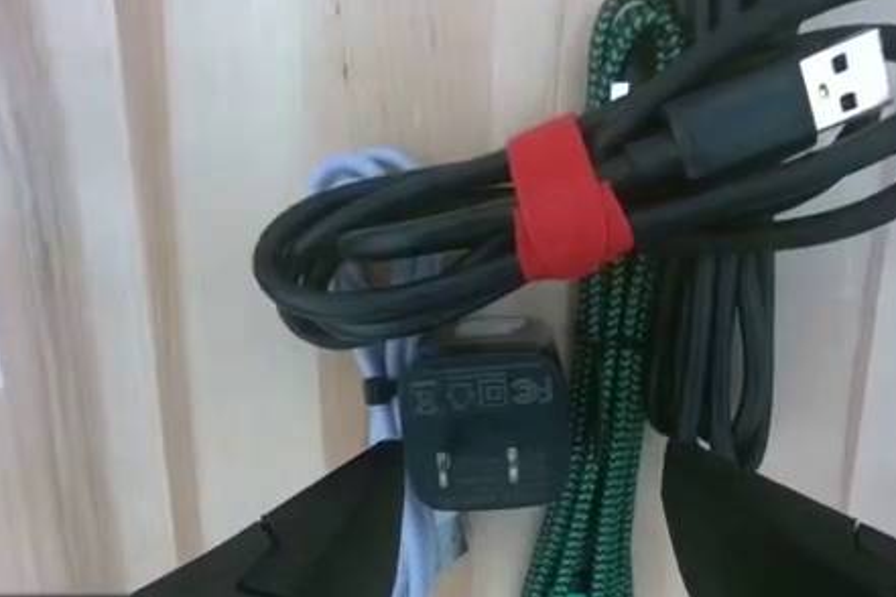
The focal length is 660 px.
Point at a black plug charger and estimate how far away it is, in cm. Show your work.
Pixel: (482, 421)
Endpoints: (403, 424), (568, 403)
Size in the image = √((568 - 403)² + (424 - 403)²) = 166 px
Physical size ≈ 3.1 cm
Depth = focal length × physical size / size in the image = 660 × 3.1 / 166 = 12.3 cm
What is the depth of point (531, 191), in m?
0.11
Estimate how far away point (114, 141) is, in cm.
15.7
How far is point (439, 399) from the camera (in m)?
0.12
